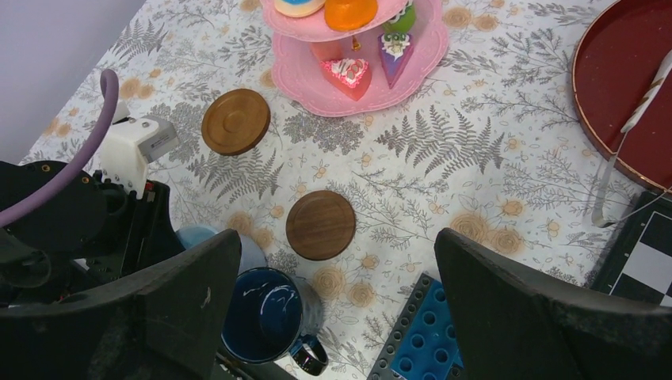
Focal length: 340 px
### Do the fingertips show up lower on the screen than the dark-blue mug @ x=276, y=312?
no

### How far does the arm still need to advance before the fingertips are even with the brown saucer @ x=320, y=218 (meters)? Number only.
0.171

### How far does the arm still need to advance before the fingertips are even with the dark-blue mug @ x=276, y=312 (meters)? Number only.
0.068

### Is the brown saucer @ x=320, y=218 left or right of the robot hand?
left

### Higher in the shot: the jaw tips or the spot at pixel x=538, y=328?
the jaw tips

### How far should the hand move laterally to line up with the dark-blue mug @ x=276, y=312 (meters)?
left: 0.073

